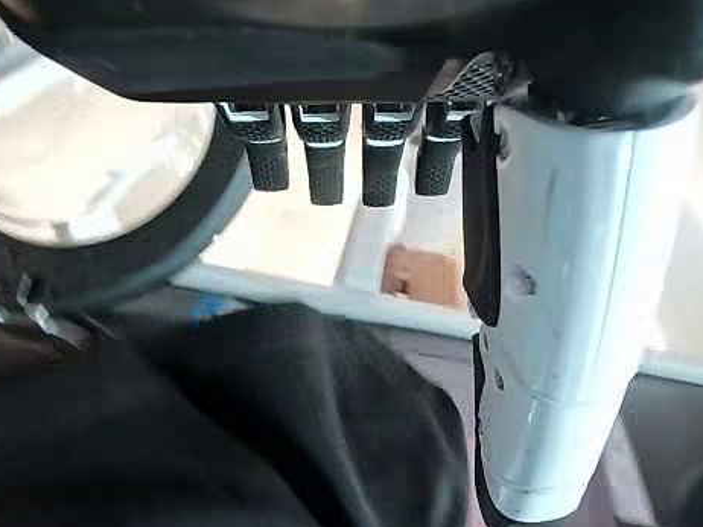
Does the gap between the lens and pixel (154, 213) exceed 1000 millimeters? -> no
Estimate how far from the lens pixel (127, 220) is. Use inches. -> 18.9 inches
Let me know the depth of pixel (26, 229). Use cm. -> 48.0 centimeters
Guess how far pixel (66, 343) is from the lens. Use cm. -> 49.0 centimeters
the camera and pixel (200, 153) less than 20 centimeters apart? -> no
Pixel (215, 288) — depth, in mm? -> 516 millimeters
